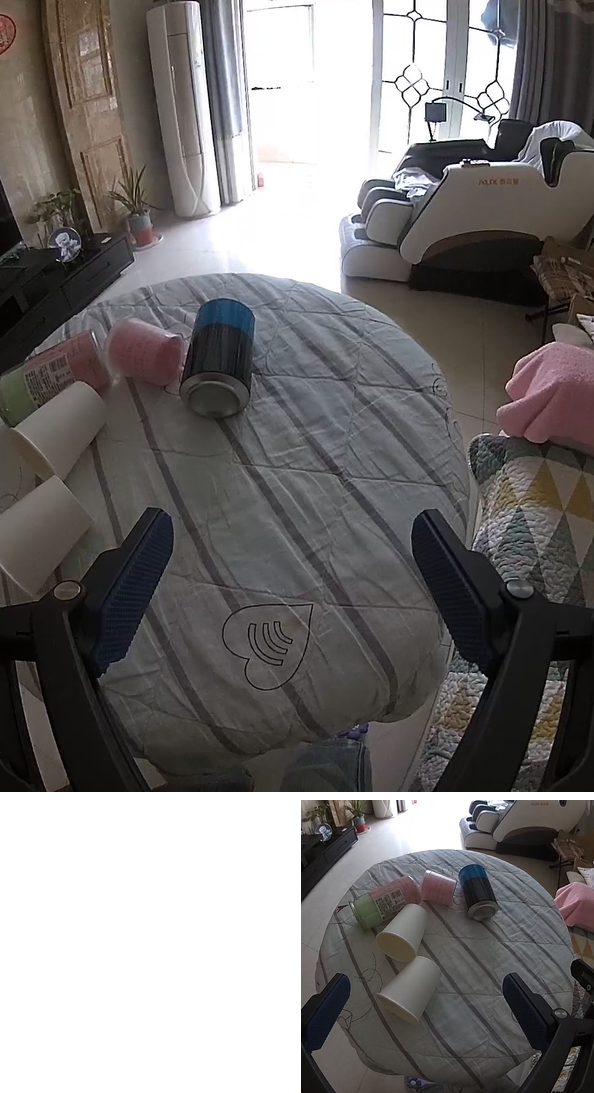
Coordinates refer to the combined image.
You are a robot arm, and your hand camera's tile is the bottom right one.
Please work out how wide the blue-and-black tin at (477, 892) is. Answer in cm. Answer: ~5.9 cm
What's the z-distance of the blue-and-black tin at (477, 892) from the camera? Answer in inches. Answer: ~13.2 in
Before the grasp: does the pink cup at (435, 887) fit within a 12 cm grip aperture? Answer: yes
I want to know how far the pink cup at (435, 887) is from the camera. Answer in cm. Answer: ~35.7 cm
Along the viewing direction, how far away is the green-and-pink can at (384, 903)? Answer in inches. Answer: ~12.9 in
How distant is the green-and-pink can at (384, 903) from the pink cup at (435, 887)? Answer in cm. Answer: ~10.5 cm
